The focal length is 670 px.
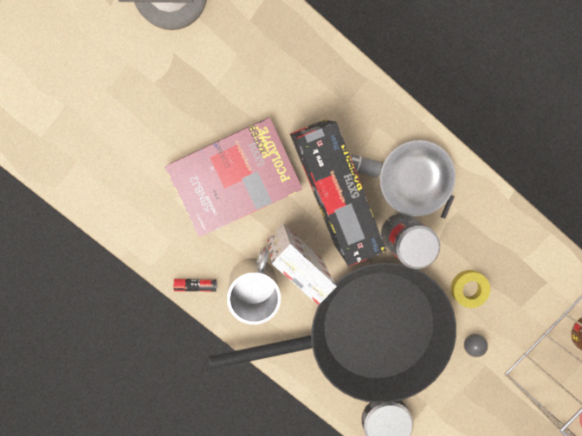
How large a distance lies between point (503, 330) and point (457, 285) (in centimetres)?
12.7

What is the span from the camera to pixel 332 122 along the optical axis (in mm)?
944

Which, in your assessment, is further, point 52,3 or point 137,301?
point 137,301

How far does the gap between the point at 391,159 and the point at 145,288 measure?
105.6 centimetres

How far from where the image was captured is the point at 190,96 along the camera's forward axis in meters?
1.052

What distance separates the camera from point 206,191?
104.4 centimetres

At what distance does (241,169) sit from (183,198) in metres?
0.102

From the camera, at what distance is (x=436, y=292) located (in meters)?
1.103

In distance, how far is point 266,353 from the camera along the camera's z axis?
3.511 ft

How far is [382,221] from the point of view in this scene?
1.109 metres

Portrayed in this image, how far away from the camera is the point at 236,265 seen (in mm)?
1095

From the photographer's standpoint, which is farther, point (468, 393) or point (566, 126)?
point (566, 126)

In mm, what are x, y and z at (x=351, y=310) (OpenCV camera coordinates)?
(101, 157, 1126)

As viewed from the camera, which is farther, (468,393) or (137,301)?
(137,301)

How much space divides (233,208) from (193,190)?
69mm

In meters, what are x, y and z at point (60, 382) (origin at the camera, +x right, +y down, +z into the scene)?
(-0.676, 0.484, 1.936)

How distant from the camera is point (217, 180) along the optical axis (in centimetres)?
104.3
